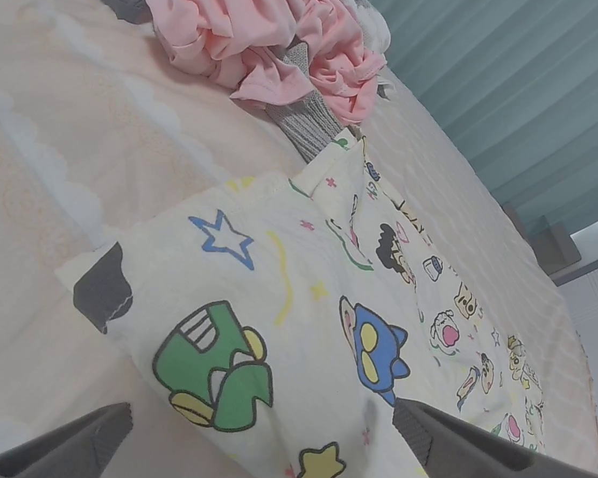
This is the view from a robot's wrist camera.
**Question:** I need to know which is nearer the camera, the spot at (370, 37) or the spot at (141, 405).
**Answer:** the spot at (141, 405)

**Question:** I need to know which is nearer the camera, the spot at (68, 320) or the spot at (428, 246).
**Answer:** the spot at (68, 320)

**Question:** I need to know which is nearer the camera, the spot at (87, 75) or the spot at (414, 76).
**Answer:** the spot at (87, 75)

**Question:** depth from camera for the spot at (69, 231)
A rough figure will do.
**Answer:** 4in

